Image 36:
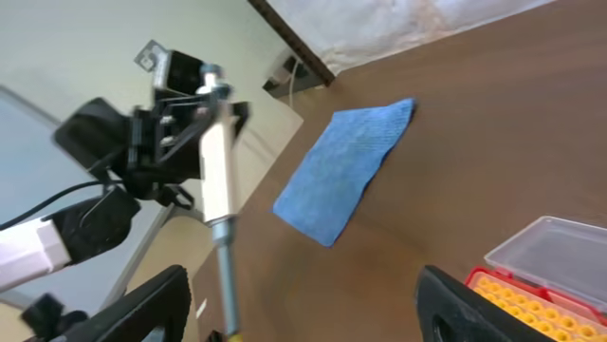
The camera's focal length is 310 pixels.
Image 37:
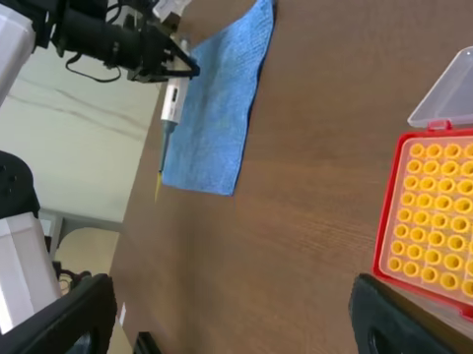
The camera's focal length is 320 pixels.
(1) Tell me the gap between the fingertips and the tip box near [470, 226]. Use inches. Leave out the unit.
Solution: 4.6
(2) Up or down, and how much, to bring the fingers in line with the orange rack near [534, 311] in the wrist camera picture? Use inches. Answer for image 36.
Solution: 3.9 down
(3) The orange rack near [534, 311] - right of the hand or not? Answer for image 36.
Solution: yes
